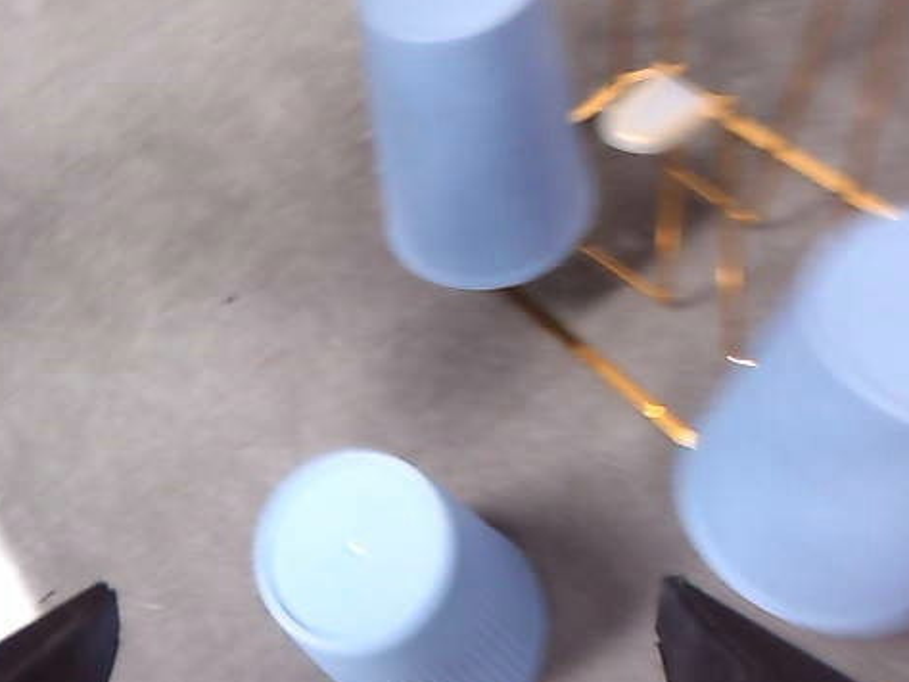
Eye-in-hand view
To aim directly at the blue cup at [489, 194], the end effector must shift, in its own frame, up.
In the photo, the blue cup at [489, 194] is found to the right of the gripper.
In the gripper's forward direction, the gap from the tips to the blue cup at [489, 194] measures 19.7 cm.
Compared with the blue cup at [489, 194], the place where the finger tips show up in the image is lower.
